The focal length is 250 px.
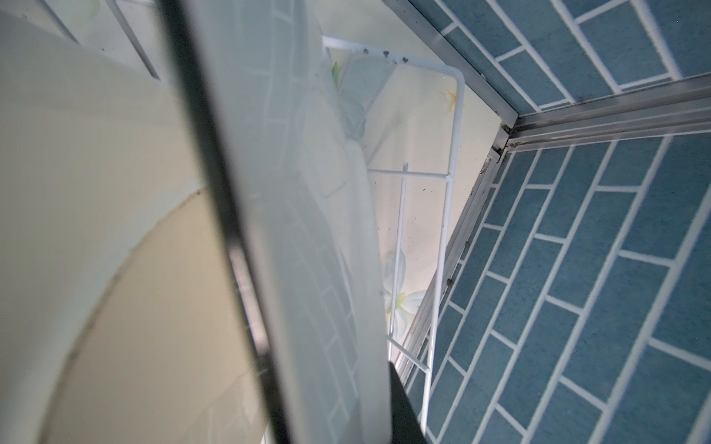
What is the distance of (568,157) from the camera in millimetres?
321

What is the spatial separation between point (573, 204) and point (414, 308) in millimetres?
221

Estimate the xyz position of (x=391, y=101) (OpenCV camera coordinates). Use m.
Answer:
(0.032, -0.130, 0.267)

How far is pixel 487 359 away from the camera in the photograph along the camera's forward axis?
0.312 m

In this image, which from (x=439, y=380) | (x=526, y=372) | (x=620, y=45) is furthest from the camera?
(x=439, y=380)

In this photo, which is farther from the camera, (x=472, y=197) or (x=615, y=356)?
(x=472, y=197)

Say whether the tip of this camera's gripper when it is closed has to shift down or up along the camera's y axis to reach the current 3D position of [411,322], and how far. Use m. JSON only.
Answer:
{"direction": "down", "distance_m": 0.062}

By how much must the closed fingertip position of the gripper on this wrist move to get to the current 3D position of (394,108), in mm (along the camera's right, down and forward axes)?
(36, -175, 176)

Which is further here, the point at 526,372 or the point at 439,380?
the point at 439,380

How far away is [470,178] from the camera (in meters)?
0.327

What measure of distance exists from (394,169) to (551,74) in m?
0.199

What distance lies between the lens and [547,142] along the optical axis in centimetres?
34.0

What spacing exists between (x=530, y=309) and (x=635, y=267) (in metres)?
0.100

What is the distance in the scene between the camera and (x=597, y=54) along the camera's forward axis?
23.5cm

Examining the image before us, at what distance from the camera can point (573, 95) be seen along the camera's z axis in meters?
0.291

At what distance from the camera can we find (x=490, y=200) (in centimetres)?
40.1

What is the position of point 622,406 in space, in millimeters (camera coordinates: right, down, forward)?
(214, 134, 205)

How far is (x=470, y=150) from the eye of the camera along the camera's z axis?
319mm

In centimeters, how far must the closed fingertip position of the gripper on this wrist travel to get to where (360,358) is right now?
2.4

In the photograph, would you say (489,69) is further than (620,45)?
Yes

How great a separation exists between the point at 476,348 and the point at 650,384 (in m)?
0.156

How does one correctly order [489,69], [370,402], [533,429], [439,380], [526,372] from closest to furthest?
[370,402], [533,429], [526,372], [489,69], [439,380]

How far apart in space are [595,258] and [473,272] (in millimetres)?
144

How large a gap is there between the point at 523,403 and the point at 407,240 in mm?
200

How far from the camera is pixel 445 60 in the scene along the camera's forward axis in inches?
11.46

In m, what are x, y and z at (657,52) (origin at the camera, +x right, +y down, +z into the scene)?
(0.245, -0.141, 0.209)

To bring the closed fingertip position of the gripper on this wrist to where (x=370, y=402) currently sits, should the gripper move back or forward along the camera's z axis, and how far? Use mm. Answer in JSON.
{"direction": "back", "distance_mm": 24}
